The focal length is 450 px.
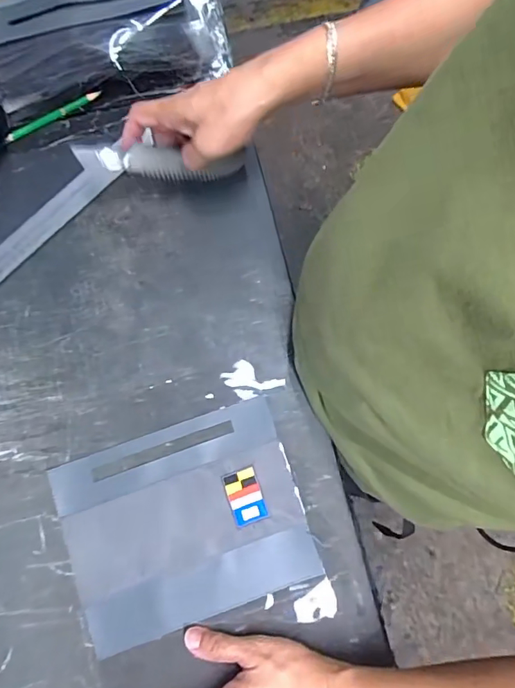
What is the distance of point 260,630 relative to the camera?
41.8cm

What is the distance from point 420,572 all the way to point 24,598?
1.115m

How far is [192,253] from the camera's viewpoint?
48.7 cm

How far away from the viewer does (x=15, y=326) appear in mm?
468

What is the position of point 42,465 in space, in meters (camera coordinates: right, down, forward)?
(-0.209, 0.119, 0.442)

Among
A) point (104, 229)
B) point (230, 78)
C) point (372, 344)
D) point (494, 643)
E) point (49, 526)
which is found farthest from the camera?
point (494, 643)

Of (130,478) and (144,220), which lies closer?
(130,478)

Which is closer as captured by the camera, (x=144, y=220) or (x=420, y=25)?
(x=420, y=25)

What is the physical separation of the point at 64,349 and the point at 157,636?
286mm

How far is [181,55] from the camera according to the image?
1.638ft

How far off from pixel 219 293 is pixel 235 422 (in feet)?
0.443

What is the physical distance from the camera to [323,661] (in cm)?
38.0

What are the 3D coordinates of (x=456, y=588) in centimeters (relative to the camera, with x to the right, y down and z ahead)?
(54.2, 66.3, 123.4)

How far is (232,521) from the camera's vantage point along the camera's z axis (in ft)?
1.418

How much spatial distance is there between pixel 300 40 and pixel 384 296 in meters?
0.234

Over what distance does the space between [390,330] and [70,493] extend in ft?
1.127

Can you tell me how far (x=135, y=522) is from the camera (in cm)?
42.9

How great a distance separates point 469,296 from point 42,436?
40.6cm

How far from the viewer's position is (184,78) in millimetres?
543

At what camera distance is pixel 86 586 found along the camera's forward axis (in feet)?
1.387

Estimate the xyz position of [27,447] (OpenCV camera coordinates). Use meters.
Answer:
(-0.227, 0.101, 0.446)

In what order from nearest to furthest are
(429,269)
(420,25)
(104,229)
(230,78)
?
(429,269) → (420,25) → (230,78) → (104,229)

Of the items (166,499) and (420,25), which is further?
(166,499)
